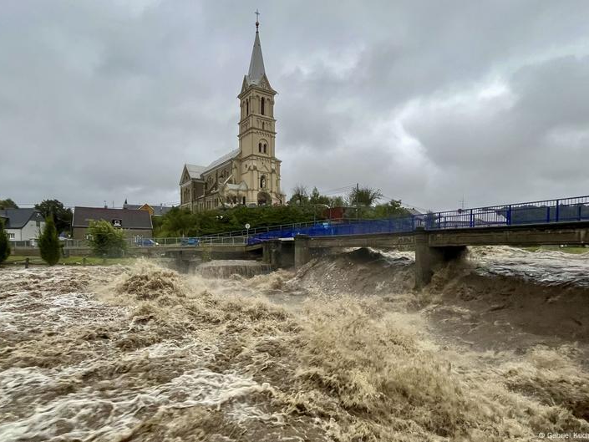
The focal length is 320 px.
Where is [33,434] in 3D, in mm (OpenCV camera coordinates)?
(-3347, 2748, 3787)

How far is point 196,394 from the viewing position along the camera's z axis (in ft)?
16.8

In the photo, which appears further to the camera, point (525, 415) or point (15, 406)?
point (525, 415)

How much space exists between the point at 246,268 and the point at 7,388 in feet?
90.7

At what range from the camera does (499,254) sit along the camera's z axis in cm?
2737

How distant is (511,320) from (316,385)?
1159 centimetres

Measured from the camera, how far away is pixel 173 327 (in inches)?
357

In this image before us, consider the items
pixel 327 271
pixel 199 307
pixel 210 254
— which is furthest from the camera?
pixel 210 254

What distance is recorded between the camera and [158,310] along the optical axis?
10.8m

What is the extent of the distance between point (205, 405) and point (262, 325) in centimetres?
457

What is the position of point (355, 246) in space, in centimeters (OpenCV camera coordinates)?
(495, 222, 2790)

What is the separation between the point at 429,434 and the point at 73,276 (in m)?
22.9

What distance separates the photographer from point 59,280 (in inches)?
739

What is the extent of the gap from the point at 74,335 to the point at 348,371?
22.6 ft

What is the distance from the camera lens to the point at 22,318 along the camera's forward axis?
31.3 feet

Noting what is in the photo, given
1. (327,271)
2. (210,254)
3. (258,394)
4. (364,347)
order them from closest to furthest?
(258,394)
(364,347)
(327,271)
(210,254)

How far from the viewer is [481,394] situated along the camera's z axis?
6.42 metres

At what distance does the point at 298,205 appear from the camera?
2916 inches

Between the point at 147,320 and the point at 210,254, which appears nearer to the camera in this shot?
the point at 147,320

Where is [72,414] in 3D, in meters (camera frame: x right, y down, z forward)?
(-3.20, 2.79, 4.30)

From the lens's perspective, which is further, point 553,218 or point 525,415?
point 553,218

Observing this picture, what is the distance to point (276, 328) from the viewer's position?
8996 millimetres

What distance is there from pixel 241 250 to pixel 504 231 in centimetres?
2927
